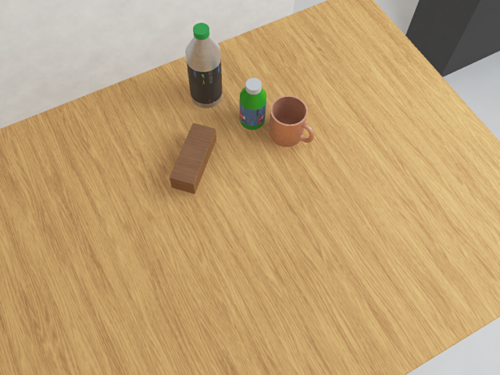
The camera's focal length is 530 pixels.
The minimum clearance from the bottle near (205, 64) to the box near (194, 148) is 6.8 centimetres.
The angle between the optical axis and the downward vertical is 28 degrees.
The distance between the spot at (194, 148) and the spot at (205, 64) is 16.1 centimetres.
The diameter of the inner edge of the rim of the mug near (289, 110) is 6.6 centimetres.
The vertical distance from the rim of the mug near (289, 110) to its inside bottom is 7.1 centimetres.
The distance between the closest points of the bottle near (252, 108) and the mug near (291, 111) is 1.4 centimetres.
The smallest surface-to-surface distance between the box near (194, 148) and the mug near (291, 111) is 10.9 centimetres.
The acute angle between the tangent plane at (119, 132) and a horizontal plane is 0 degrees.
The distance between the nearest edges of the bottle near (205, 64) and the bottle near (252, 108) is 5.5 centimetres.
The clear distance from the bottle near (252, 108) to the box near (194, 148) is 6.4 centimetres.
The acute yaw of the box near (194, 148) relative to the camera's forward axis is 15 degrees.
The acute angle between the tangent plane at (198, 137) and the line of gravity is 90 degrees.
